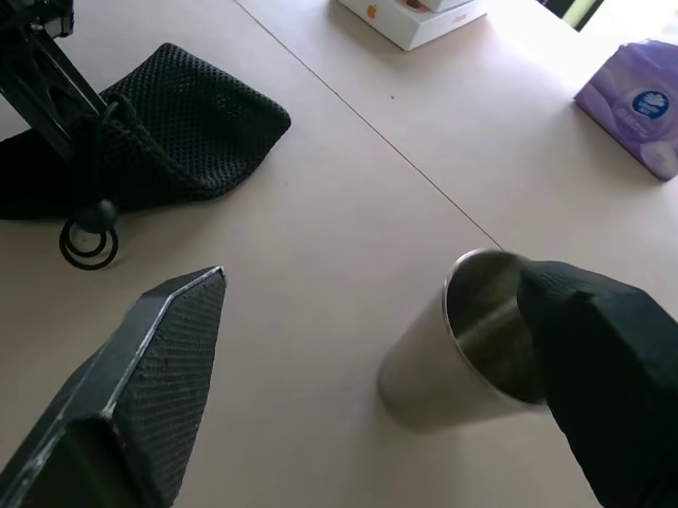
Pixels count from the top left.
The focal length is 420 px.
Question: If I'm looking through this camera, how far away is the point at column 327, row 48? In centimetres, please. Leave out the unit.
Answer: 34.9

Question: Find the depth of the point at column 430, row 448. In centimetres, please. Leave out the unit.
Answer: 18.7

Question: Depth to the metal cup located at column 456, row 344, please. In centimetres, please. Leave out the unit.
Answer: 13.6

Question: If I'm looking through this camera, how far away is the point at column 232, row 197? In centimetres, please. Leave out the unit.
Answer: 23.8

